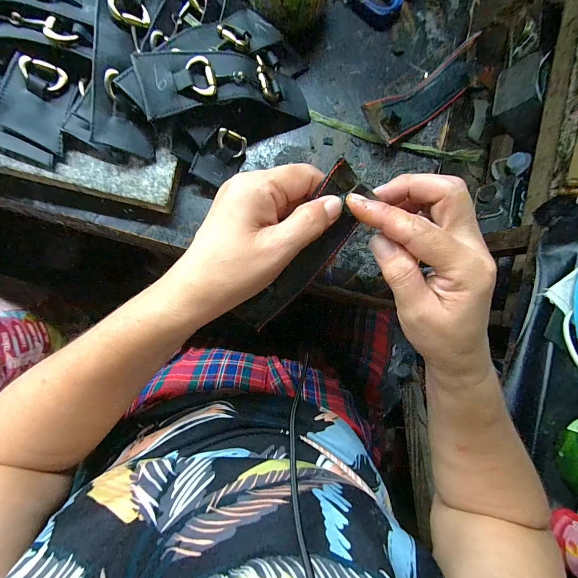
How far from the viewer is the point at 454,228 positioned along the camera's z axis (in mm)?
175

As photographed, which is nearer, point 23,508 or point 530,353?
point 23,508

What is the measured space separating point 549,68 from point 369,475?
3.618 feet

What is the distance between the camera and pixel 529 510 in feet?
0.792

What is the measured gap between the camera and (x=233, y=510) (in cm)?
19.9

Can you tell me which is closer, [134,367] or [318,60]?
[134,367]

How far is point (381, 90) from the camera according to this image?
275 millimetres

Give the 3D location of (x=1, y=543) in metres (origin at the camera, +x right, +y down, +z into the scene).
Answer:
(-0.166, 0.147, 0.168)

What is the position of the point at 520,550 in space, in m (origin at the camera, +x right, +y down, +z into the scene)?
(0.175, 0.198, 0.220)

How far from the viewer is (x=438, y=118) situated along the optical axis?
0.916 feet

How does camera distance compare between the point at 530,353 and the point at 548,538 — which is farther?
the point at 530,353

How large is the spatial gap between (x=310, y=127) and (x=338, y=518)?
0.309 meters

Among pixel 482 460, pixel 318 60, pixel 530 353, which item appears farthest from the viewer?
pixel 530 353

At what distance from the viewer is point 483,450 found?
8.96 inches

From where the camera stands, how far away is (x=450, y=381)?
20.1 centimetres

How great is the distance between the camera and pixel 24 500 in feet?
0.628

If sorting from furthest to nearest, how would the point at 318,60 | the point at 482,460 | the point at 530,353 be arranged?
the point at 530,353
the point at 318,60
the point at 482,460

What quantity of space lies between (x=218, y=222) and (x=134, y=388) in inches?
6.21

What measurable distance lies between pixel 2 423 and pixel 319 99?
0.352 meters

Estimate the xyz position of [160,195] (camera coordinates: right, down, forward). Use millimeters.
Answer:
(-97, -71, 221)

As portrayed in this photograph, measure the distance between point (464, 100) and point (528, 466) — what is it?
1379mm

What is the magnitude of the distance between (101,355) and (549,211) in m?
0.643

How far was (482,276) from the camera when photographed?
0.525ft
